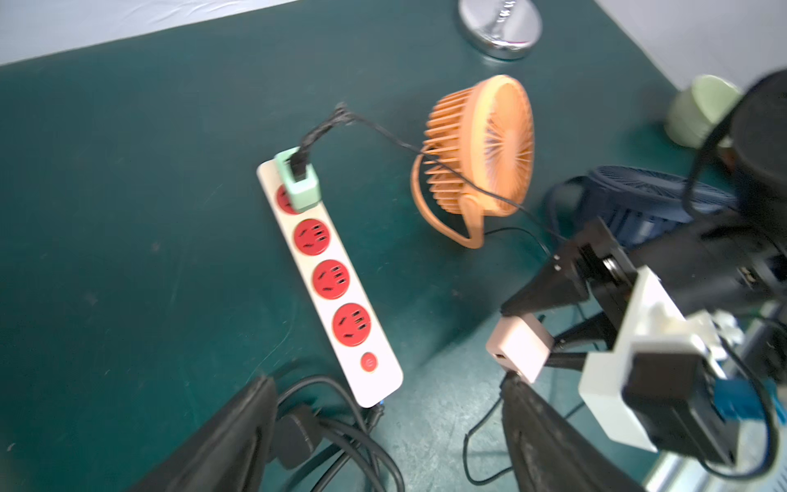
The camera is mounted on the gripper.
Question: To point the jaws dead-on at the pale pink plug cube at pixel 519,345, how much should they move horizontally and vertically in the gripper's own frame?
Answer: Right 10.0 cm, down 7.7 cm.

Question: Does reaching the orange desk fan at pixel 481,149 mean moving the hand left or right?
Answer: Right.

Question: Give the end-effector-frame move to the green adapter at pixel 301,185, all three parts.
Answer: Left 7.6 cm, up 1.9 cm, forward 16.9 cm.

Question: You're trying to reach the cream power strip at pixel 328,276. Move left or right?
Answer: Left.

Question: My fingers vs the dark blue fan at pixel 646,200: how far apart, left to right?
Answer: Right 25.2 cm.

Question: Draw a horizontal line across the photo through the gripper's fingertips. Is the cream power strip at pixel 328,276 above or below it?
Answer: Above.

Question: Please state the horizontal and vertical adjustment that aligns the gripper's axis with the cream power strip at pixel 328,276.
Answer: Left 5.8 cm, down 6.0 cm.

